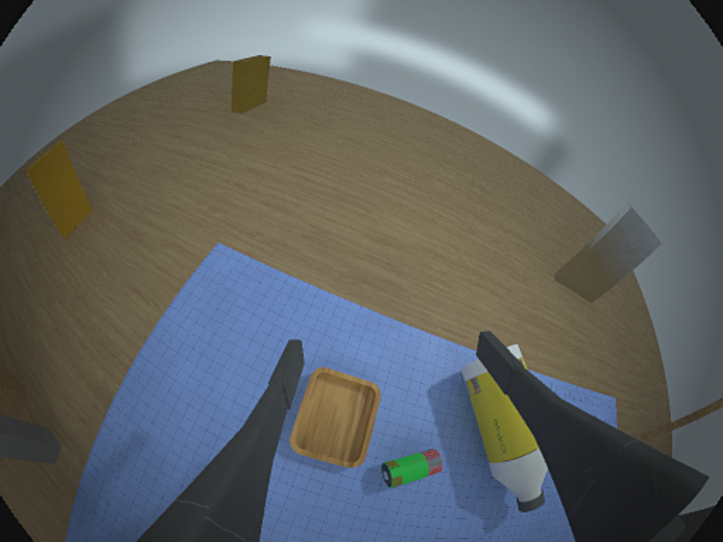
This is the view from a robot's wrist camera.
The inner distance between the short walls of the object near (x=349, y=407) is 7.3 centimetres.
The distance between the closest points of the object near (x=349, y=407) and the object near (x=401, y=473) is 1.8 centimetres.
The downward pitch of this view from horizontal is 52°.
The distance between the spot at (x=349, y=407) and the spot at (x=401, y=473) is 7.8 centimetres.
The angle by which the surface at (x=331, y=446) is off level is 1°.
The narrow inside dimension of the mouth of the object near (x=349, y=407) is 5.7 centimetres.
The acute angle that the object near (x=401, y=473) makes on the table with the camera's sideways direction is 11°.
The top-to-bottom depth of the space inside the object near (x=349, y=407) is 1.0 centimetres.
